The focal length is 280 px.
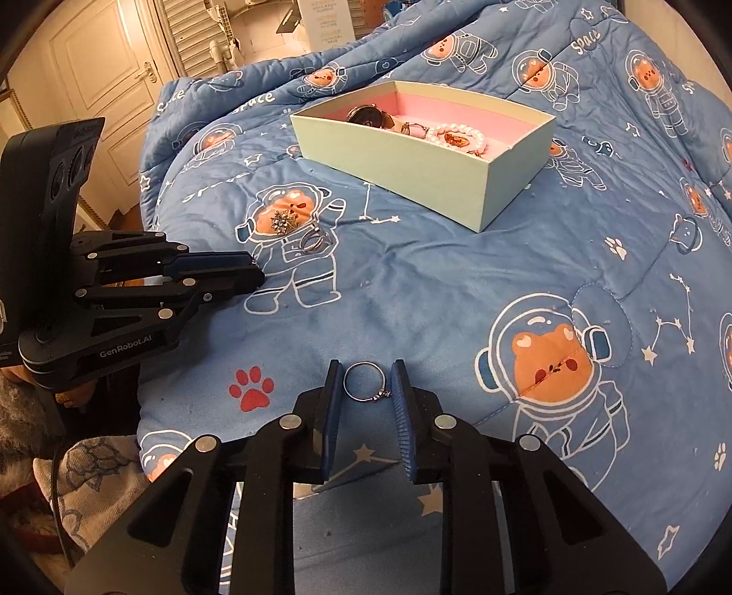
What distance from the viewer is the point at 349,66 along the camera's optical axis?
0.335 metres

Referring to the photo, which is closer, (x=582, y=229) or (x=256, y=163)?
(x=582, y=229)

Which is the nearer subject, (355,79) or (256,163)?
(256,163)

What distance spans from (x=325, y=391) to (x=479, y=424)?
0.213 feet

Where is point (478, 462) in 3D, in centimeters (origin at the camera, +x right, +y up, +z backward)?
(3.0, -4.4, -6.1)

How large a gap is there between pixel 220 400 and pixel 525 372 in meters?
0.142

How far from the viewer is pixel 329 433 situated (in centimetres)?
7.8

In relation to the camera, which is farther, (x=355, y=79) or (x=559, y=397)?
(x=355, y=79)

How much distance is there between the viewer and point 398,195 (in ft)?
0.629

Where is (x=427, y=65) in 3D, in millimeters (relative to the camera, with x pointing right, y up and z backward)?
(93, 343, -308)

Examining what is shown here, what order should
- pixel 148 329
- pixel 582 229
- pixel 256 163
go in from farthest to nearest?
pixel 256 163
pixel 582 229
pixel 148 329

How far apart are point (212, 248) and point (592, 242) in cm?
26.9

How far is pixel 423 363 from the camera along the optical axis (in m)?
0.120

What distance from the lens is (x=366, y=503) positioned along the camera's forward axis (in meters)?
0.086

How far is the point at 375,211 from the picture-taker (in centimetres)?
18.2

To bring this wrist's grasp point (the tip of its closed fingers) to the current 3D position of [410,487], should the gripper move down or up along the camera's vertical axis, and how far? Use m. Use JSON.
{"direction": "down", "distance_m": 0.037}

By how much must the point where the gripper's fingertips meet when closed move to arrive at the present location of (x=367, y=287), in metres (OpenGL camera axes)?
(0.000, 0.041, -0.017)

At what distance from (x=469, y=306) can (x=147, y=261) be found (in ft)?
0.612

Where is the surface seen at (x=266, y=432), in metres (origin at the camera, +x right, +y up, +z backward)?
(-0.029, -0.040, -0.071)

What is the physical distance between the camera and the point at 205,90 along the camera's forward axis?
29.8 centimetres

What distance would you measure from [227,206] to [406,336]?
0.188 meters

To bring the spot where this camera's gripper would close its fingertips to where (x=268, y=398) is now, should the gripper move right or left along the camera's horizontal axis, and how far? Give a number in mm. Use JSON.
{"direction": "left", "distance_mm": 44}

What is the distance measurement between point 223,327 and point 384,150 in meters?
0.148

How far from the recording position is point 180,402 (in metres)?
0.115

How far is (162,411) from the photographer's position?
114 millimetres

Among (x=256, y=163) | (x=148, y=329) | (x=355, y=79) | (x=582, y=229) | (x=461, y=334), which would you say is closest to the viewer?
(x=148, y=329)

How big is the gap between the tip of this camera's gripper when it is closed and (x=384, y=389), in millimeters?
17
